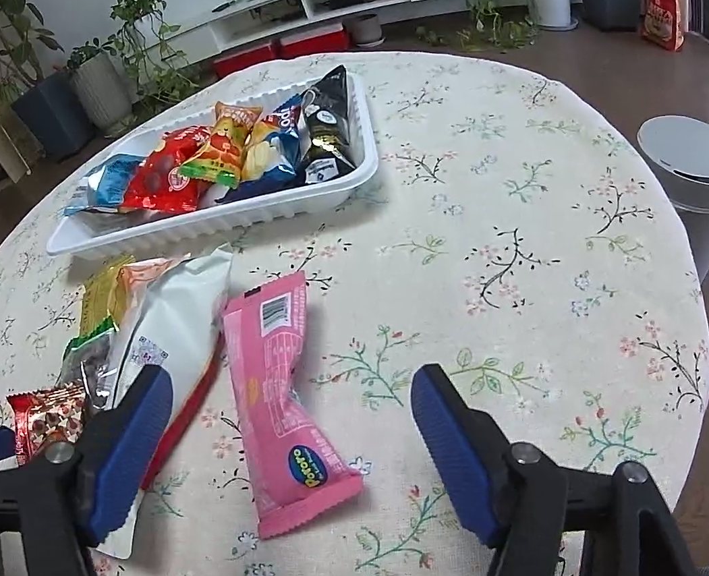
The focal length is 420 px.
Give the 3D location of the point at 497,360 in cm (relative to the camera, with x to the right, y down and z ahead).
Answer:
(6.3, 3.2, 17.1)

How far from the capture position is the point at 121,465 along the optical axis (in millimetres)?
71

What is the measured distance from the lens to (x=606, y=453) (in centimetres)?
13.1

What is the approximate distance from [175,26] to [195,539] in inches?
88.44

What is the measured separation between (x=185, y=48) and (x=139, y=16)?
0.33 meters

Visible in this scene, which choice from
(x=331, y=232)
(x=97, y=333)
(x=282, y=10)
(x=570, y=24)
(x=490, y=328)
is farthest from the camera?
(x=282, y=10)

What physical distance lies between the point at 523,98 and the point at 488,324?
23.4 cm

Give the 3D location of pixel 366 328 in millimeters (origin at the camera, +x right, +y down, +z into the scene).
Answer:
(6, 20, 199)

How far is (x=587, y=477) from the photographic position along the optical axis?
0.242ft

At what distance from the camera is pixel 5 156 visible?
80.34 inches

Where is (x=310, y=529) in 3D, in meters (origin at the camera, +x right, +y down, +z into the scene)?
(-0.013, 0.093, 0.139)

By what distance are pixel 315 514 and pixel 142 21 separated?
2310 mm

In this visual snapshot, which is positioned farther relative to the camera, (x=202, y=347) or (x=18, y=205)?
(x=18, y=205)

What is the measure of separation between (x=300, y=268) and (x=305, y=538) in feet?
0.49

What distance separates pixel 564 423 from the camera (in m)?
0.14

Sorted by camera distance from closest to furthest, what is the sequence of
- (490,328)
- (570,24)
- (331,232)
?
(490,328)
(331,232)
(570,24)

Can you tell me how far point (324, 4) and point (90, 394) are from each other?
2.18m

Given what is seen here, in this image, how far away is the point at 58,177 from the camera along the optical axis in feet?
6.23

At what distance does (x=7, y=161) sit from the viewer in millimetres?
2069

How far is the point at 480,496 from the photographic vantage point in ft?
0.24

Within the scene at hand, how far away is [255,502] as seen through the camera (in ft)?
0.48

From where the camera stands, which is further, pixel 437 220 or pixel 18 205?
pixel 18 205

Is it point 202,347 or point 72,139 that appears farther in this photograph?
point 72,139
